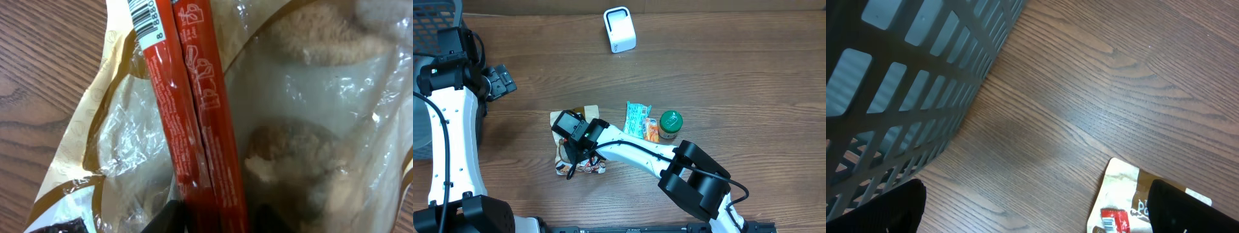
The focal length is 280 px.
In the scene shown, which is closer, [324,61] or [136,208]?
[324,61]

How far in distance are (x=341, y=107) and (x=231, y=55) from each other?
1.55 inches

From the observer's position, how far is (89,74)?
0.426ft

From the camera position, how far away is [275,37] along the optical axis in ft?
0.288

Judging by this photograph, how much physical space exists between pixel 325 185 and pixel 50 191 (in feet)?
0.343

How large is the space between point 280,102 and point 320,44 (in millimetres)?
22

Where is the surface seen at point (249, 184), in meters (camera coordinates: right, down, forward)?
(0.015, 0.023, 0.092)

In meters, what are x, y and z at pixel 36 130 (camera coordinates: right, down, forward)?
(-0.087, 0.007, 0.146)

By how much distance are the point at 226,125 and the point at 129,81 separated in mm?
48

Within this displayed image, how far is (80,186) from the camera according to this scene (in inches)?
4.35

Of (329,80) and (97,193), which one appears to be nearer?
(329,80)

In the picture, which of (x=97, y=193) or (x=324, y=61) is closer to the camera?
(x=324, y=61)

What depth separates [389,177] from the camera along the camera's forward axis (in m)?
0.083

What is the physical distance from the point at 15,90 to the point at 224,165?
124 millimetres

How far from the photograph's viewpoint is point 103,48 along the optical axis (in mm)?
124

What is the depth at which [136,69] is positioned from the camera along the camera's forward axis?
107mm

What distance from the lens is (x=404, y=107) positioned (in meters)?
0.080

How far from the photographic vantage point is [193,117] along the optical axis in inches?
3.12

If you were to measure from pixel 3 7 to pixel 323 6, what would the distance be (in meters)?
0.145

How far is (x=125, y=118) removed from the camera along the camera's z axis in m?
0.107

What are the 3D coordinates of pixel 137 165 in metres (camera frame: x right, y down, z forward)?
(-0.026, 0.018, 0.105)
